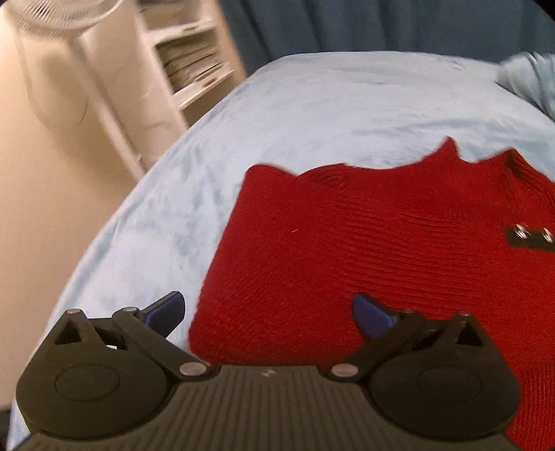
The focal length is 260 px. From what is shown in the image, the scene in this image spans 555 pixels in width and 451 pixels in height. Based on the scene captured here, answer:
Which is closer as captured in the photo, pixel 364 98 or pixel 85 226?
pixel 364 98

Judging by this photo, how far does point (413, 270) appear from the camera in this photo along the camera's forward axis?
0.14 metres

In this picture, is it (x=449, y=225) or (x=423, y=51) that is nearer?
(x=449, y=225)

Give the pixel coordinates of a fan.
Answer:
(62, 17)

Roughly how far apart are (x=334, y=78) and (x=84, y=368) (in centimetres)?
70.6

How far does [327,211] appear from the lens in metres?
0.19

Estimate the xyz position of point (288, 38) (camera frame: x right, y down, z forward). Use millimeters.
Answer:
(74, -767, 818)

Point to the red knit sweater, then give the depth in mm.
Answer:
[364,250], 159 mm

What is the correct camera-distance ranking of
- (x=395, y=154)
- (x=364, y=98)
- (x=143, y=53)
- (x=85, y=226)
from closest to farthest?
(x=395, y=154) < (x=364, y=98) < (x=143, y=53) < (x=85, y=226)

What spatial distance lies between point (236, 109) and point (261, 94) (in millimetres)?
97

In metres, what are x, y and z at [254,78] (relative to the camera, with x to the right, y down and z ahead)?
(-0.047, -0.482, 0.717)

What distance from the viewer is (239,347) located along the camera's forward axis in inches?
4.85

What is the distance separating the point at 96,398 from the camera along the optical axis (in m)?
0.04

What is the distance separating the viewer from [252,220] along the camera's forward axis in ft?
0.62

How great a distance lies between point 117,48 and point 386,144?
77.1cm

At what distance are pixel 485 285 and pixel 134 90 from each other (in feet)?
2.93

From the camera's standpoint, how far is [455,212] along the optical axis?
16.6cm

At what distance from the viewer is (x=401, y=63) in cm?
60.1

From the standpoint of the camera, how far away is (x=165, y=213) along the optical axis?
0.29 meters

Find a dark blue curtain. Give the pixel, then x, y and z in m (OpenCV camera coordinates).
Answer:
(381, 24), at (0.426, -0.787, 0.680)

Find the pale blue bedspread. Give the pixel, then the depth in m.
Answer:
(295, 115), 0.428 m
